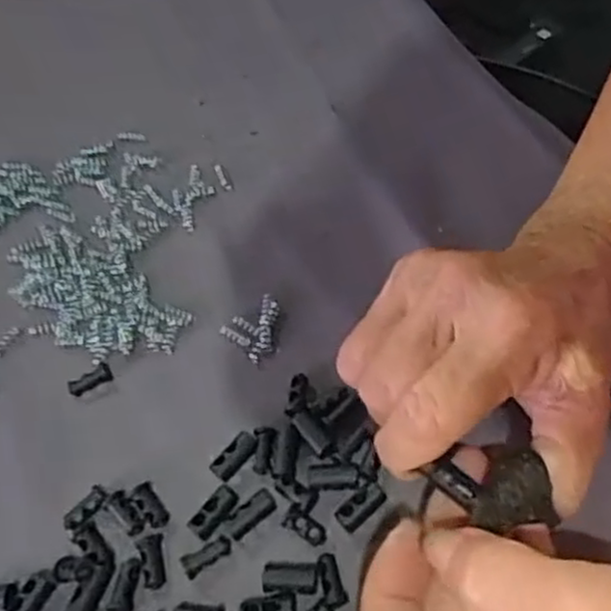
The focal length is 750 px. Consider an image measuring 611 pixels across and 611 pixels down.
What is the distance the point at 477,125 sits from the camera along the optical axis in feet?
1.380

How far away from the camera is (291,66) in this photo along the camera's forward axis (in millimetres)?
403

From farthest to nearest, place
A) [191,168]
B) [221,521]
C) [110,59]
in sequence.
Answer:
[110,59], [191,168], [221,521]

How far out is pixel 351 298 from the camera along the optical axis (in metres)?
0.342

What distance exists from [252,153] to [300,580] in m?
0.204

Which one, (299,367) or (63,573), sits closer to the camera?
(63,573)

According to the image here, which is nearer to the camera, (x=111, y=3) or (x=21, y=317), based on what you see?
(x=21, y=317)

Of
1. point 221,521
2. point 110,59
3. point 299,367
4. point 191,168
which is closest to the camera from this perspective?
point 221,521

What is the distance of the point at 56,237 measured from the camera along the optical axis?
1.180 feet

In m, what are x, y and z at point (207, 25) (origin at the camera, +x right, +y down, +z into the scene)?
(-0.056, -0.162, 0.430)

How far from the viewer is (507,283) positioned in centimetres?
23.3

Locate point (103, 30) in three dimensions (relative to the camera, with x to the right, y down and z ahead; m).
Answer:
(-0.119, -0.164, 0.451)

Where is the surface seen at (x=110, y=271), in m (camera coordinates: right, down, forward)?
(-0.086, -0.016, 0.347)

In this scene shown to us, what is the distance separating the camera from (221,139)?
1.253ft

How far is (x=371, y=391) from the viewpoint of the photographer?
248mm

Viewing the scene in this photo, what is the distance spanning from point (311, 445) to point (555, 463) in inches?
3.76

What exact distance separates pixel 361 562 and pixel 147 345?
0.414ft

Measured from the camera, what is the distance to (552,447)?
0.770ft

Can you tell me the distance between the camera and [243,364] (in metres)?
0.316

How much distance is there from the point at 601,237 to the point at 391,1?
213mm

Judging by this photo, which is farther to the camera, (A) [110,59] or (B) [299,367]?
(A) [110,59]

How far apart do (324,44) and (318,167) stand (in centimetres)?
7.7

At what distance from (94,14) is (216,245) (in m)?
0.196
